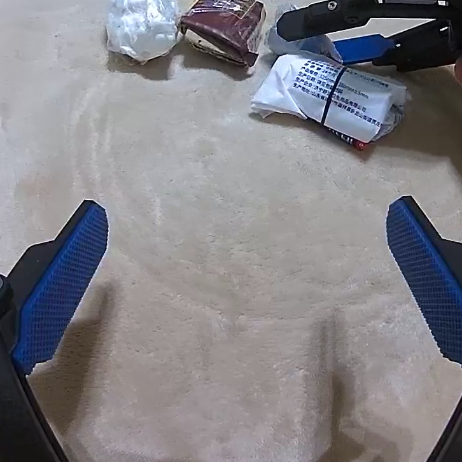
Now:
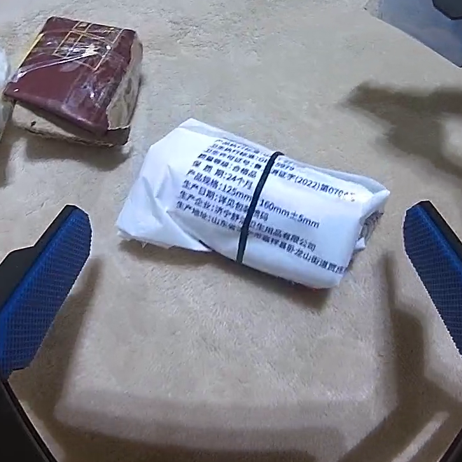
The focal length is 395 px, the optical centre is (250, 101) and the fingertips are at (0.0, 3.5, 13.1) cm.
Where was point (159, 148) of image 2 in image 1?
[284, 57]
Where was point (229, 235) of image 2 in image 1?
[320, 103]
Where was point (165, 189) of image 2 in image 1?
[288, 76]
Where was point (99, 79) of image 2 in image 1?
[243, 24]
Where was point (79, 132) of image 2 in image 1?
[229, 51]
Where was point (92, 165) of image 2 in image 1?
[229, 75]
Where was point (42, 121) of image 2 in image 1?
[205, 41]
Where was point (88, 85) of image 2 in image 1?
[237, 26]
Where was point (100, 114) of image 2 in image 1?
[243, 43]
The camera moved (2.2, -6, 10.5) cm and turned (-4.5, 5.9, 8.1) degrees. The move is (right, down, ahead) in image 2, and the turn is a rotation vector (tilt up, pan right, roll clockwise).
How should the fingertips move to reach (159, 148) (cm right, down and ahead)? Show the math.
Match in image 1: (284, 57)
Lens distortion: small
With the camera's turn undone = (284, 57) rotated by (4.5, -5.9, -8.1) degrees = (235, 24)
Parallax in y = 24 - 148 = -124 px
Pixels from centre = 24 - 101 = -77 px
Depth = (focal length * move down - pixels from centre * move ahead) / parallax = (395 * (-6) - (-77) * 10.5) / (-124) = (-2370 - (-808.5)) / (-124) = -1561.5 / (-124) = 12.6 cm
Right of the camera = (x - centre x) * depth / focal length = (159 - 250) * 12.6 / 395 = -2.9 cm
Down from the camera = (y - centre y) * depth / focal length = (148 - 101) * 12.6 / 395 = 1.5 cm
Offset = (right, down, depth) - fingertips = (-2.9, 1.5, 12.6) - (0.0, 3.5, 13.1) = (-2.9, -2.0, -0.5) cm
Would closing now pinch that exact spot? no
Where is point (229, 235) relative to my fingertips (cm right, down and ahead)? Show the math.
Match in image 1: (320, 103)
Lens distortion: small
With the camera's turn undone = (320, 103) rotated by (4.5, -5.9, -8.1) degrees = (276, 65)
Parallax in y = 65 - 235 = -170 px
Pixels from centre = 65 - 101 = -36 px
Depth = (focal length * move down - pixels from centre * move ahead) / parallax = (395 * (-6) - (-36) * 10.5) / (-170) = (-2370 - (-378)) / (-170) = -1992 / (-170) = 11.7 cm
Right of the camera = (x - centre x) * depth / focal length = (229 - 250) * 11.7 / 395 = -0.6 cm
Down from the camera = (y - centre y) * depth / focal length = (235 - 101) * 11.7 / 395 = 4.0 cm
Offset = (right, down, depth) - fingertips = (-0.6, 4.0, 11.7) - (0.0, 3.5, 13.1) = (-0.6, 0.5, -1.4) cm
Would closing now pinch that exact spot? yes
